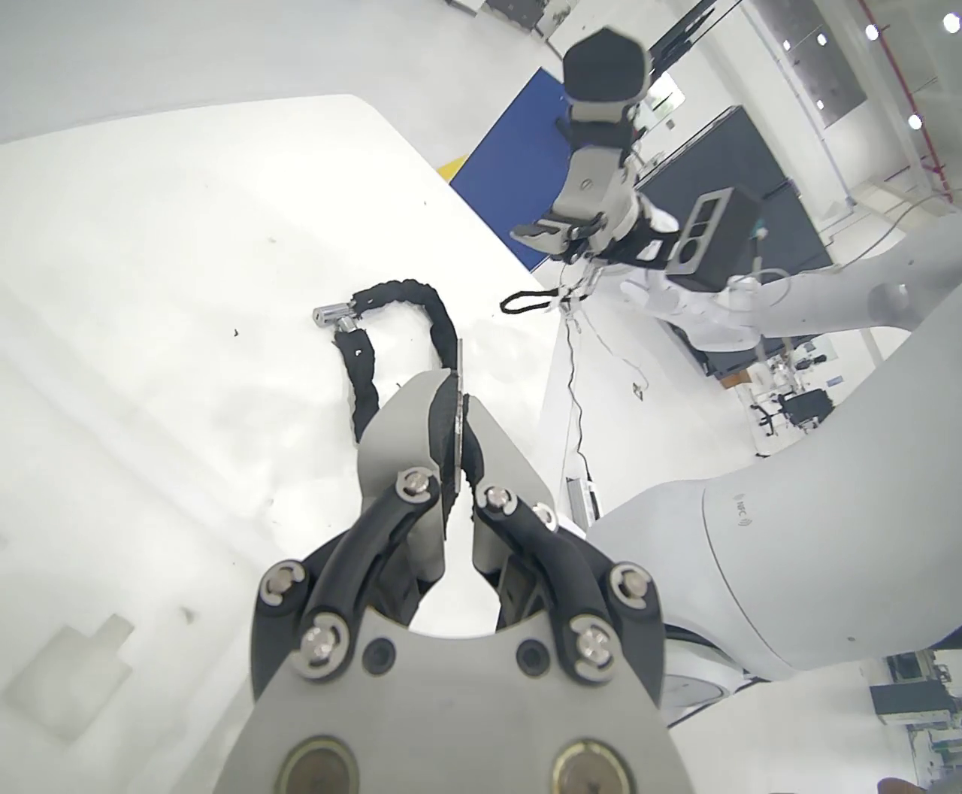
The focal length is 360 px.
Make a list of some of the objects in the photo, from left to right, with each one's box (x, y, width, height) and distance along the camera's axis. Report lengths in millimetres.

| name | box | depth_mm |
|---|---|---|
| blue panel | [451, 69, 119, 201] | 1101 |
| black partition panel | [642, 107, 189, 270] | 3012 |

